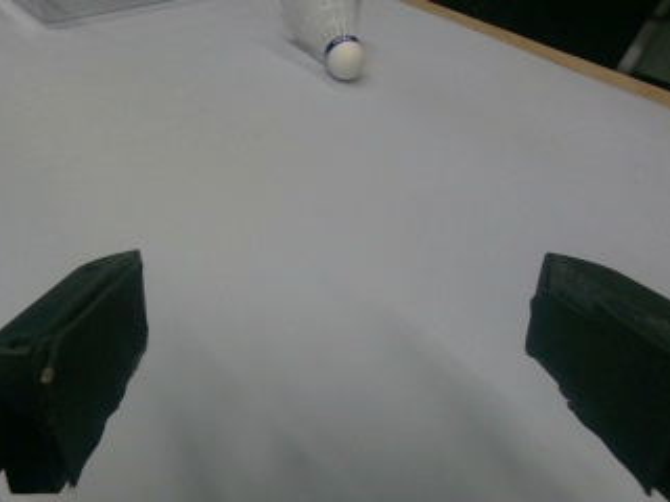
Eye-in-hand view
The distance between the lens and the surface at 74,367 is 6 cm.
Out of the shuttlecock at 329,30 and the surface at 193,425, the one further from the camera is the shuttlecock at 329,30.
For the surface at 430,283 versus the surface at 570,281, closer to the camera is the surface at 570,281.
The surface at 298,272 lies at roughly 19 cm from the camera.
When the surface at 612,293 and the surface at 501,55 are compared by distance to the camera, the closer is the surface at 612,293.
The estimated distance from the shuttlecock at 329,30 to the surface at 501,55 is 16 cm.
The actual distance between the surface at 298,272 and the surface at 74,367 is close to 13 cm.
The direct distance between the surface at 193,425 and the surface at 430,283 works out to 11 cm.
